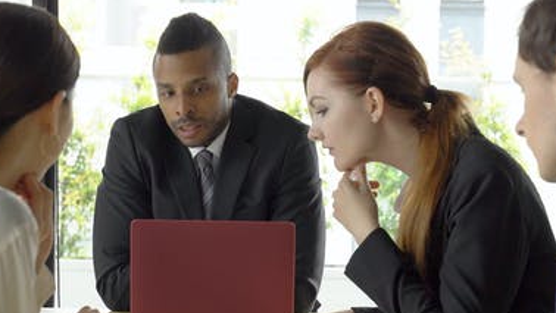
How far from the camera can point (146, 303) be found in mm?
2720

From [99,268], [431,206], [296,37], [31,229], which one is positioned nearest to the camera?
[31,229]

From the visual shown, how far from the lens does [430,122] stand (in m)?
2.57

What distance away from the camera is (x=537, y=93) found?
60.7 inches

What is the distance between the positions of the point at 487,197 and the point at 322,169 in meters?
2.09

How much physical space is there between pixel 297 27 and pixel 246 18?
188 mm

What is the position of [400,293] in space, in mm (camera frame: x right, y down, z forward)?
(240, 267, 2373)

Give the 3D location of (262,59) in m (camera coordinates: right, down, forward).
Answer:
(-0.06, -0.35, 4.40)

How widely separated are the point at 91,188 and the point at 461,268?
2.33 metres

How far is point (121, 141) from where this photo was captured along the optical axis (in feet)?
11.8

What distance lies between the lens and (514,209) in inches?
92.9

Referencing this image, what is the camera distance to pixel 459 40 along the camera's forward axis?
440cm

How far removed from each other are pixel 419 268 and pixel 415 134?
31cm

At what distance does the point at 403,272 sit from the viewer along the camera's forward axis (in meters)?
2.39

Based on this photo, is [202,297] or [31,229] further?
[202,297]

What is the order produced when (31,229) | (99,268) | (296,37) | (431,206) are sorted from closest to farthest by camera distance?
(31,229), (431,206), (99,268), (296,37)

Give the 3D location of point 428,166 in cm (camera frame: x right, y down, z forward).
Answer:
(31, 2, 250)

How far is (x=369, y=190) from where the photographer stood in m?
2.65

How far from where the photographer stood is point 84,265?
4395 mm

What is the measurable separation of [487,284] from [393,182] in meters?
2.22

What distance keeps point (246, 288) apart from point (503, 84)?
2.01m

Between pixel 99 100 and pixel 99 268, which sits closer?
pixel 99 268

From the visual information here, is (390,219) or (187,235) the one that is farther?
(390,219)
